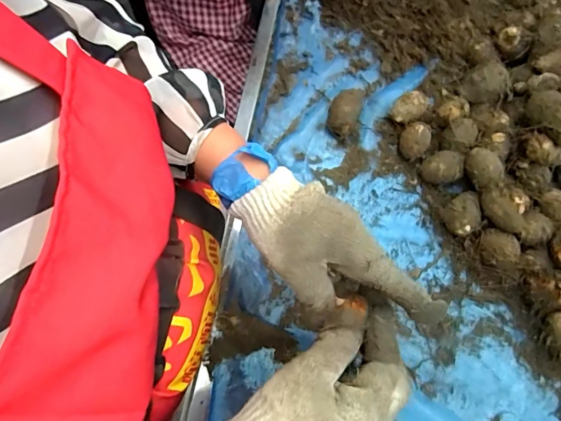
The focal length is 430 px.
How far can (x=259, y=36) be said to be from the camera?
1.851 feet

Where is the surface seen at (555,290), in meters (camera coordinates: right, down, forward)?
(0.279, 0.081, 0.433)

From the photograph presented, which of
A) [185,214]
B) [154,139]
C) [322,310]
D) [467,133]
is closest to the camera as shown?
[154,139]

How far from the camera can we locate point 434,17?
1.836 ft

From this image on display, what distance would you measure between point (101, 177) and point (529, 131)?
0.446 metres

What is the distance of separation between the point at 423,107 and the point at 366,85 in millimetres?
85

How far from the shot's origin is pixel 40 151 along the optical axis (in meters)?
0.210

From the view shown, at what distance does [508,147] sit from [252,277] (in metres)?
0.334

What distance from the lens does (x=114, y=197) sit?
236mm

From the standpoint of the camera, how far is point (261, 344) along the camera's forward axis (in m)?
0.461

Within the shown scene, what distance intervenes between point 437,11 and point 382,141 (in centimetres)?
19.4

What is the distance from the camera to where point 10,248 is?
19.3 centimetres

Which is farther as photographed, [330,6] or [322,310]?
[330,6]

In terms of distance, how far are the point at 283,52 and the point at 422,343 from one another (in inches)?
15.75

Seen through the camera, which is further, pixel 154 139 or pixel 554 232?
pixel 554 232

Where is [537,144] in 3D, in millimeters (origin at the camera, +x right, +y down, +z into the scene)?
(277, -71, 462)

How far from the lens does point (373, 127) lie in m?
0.534

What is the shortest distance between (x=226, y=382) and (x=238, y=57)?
43.6 cm

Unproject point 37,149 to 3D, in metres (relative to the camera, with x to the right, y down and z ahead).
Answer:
(-0.119, -0.030, 0.208)

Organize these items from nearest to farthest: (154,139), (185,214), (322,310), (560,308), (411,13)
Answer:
(154,139)
(322,310)
(185,214)
(560,308)
(411,13)

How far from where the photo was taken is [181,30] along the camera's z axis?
23.05 inches

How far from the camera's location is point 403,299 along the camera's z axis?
0.305 m

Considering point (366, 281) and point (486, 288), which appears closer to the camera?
point (366, 281)
